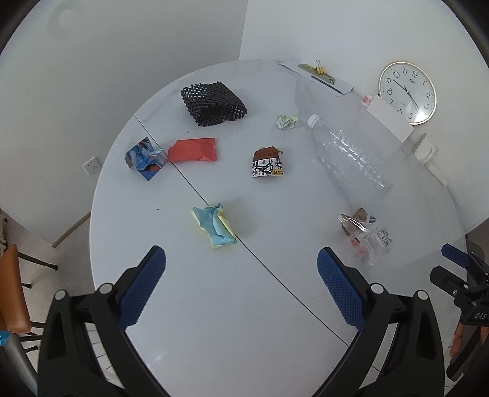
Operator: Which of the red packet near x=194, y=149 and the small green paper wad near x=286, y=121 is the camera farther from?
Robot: The small green paper wad.
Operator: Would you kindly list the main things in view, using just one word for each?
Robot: Table, gripper, clock, bottle, wrappers, cloth, paper, chair, wall, floor
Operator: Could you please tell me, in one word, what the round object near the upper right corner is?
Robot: Clock
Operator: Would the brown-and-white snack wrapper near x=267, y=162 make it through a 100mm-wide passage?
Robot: Yep.
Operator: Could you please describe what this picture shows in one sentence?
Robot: A black two-fingered gripper with blue pads reaches over a white table scattered with wrappers, a clear plastic bottle, a piece of black patterned material and other small items, with white walls and a clock behind.
